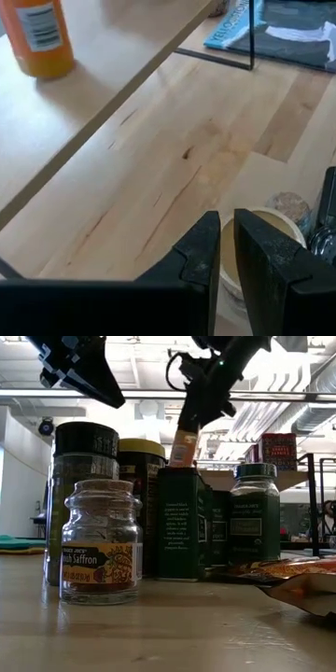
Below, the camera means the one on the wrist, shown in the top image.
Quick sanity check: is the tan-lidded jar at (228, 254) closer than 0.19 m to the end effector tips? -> Yes
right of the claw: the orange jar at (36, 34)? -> No
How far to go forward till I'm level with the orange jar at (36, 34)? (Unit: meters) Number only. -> 0.167
